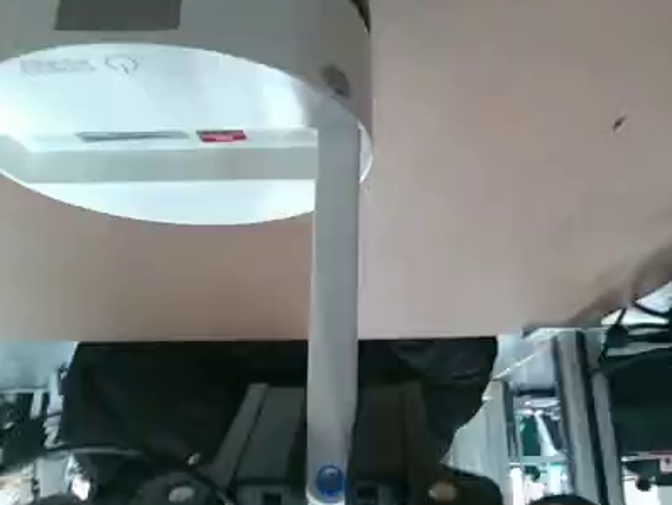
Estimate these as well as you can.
Please determine whether the spot at (80, 161) is closer to the camera than the spot at (387, 436).
Answer:
No.
How much farther from the viewer is the spot at (566, 147) than the spot at (372, 504) in cm?
Answer:
Roughly 16.1 cm farther from the camera.
How much distance separates the camera from the spot at (102, 168) in cm?
Answer:
Close to 21.2 cm.
